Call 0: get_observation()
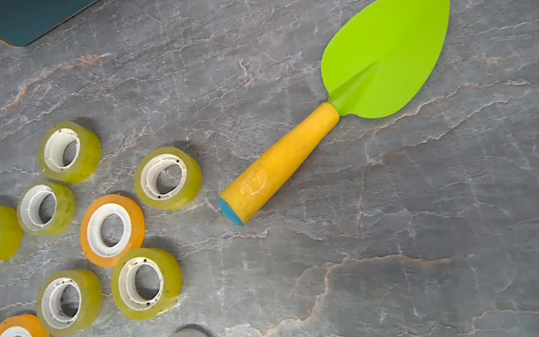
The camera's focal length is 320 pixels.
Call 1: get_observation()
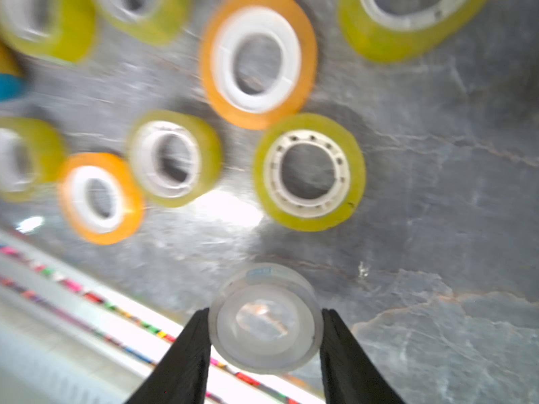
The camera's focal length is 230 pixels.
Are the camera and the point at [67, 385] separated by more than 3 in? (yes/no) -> Yes
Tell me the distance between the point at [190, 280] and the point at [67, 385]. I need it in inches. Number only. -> 6.4
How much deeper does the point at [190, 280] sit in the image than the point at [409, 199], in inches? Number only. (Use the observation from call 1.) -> 1.3
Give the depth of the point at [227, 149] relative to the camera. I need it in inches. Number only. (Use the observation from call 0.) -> 10.1
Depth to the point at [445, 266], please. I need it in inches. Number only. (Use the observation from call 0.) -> 8.5
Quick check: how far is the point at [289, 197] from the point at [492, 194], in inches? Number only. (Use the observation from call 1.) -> 3.5
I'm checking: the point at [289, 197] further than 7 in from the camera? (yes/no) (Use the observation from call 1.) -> No
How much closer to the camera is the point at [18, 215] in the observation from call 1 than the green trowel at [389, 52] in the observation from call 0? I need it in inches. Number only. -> 3.2
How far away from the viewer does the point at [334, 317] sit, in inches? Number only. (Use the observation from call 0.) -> 8.6
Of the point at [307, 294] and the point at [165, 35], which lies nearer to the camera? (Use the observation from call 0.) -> point at [307, 294]
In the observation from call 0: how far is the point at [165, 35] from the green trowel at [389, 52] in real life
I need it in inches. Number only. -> 7.4
